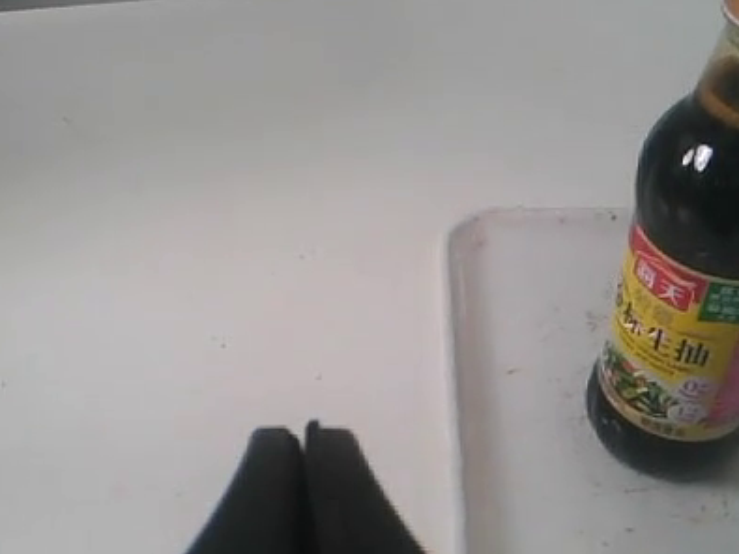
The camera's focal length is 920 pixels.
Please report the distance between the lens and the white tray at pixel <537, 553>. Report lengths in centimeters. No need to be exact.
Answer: Looks like 39 cm.
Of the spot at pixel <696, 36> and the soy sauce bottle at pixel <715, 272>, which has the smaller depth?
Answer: The soy sauce bottle at pixel <715, 272>, it seems.
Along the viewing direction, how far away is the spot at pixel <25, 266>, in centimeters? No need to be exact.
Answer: It's about 51 cm away.
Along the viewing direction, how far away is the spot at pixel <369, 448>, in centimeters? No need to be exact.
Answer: Close to 43 cm.
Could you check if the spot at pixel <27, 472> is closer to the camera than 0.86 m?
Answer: yes
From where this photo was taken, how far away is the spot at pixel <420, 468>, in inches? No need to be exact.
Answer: Approximately 17 in.
